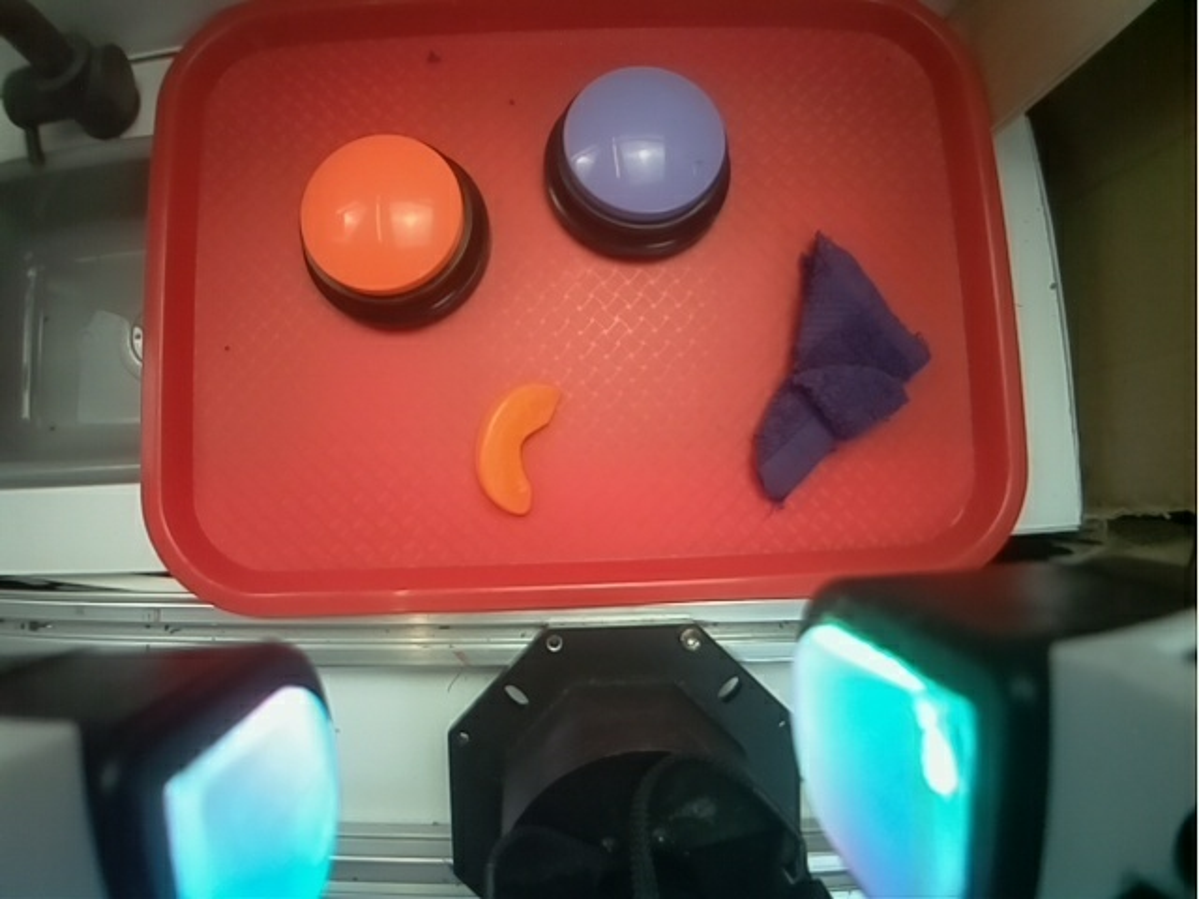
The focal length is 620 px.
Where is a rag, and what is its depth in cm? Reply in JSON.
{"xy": [838, 366], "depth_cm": 26.7}
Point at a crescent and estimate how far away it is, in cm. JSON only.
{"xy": [516, 444], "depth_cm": 28.1}
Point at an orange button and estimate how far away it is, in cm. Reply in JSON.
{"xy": [384, 220], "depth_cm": 25.0}
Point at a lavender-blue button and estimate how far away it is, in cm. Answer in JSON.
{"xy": [639, 152], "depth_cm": 25.8}
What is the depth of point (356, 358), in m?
0.29
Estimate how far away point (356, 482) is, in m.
0.28
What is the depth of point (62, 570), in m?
0.28
